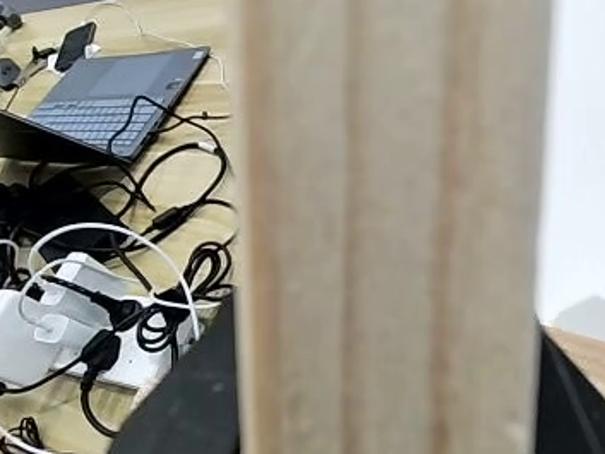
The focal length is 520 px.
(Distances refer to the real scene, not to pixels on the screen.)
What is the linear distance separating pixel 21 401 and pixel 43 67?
0.80 m

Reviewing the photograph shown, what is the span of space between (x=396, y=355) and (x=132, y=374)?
532 mm

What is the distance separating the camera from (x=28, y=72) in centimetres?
119.7

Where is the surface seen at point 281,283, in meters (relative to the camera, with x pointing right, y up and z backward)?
(-0.002, -0.005, -0.050)

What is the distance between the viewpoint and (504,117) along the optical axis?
45 millimetres

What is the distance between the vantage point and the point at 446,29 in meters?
0.04

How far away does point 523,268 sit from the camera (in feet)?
0.15

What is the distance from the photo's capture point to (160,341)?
0.54m

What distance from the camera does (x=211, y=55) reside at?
0.87 metres

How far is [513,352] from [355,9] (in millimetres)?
35

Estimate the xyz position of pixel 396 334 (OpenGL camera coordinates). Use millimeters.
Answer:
(9, -10, -49)

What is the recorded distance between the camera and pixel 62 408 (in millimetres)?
583

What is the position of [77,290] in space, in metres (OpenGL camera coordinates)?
(-0.223, -0.066, -0.561)

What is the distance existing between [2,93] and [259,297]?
1.32m

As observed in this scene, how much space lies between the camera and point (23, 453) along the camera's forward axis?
0.57 meters

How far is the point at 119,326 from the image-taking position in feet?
1.82

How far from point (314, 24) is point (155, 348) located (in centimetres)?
52.8
